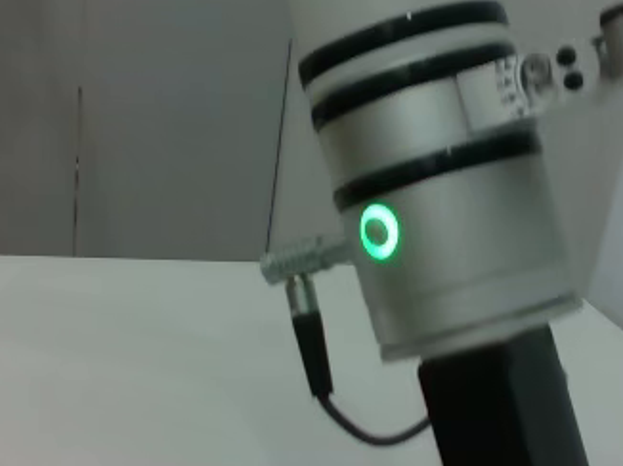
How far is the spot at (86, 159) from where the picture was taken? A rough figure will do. ~1.82 m
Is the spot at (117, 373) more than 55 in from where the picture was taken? No
